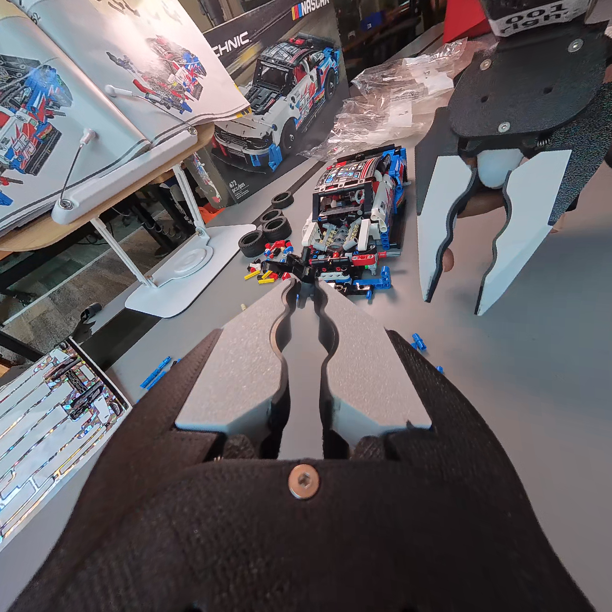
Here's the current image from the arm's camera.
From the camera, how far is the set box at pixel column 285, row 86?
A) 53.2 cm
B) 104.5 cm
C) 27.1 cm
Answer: A
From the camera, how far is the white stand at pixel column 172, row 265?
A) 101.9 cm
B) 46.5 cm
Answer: B
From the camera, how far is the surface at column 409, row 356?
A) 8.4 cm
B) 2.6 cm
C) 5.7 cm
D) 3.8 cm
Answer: A
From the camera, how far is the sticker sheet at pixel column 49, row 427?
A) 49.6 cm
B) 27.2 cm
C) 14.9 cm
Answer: B
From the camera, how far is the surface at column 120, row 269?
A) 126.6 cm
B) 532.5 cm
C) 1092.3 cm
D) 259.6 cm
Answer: D
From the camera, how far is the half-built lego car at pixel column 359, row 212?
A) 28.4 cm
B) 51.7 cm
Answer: A
